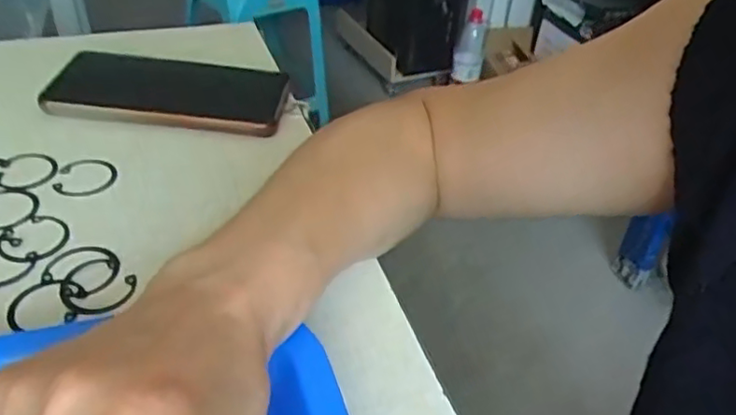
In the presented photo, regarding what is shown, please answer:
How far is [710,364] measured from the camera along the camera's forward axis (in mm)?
214

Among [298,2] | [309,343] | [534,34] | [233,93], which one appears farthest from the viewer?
[534,34]

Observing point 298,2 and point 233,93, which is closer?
point 233,93

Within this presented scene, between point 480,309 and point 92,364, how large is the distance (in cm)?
110.9

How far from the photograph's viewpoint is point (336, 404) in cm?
24.5

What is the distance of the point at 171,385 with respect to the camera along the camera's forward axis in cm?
17.1

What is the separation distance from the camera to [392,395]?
28.9 cm

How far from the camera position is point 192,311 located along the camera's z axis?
214mm

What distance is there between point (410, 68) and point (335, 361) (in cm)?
165.5

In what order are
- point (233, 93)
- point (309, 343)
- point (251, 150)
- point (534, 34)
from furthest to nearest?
point (534, 34), point (233, 93), point (251, 150), point (309, 343)

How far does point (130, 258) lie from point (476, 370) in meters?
0.973

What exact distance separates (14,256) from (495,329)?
1.027 metres

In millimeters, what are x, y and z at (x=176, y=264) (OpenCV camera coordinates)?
(-74, 22, 247)

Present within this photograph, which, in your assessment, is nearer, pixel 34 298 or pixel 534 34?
pixel 34 298

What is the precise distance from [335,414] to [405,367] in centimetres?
6.6

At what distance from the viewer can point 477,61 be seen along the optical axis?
1.807 metres

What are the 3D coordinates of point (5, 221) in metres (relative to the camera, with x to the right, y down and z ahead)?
(-0.198, 0.008, 0.351)

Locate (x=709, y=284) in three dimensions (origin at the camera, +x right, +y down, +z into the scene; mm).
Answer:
(118, 27, 222)

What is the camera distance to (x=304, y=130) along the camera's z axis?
1.457 ft

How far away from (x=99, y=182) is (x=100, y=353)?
0.228m

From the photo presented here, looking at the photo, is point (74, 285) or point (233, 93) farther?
point (233, 93)

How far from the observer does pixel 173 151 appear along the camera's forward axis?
1.379ft

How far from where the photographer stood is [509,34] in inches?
72.80
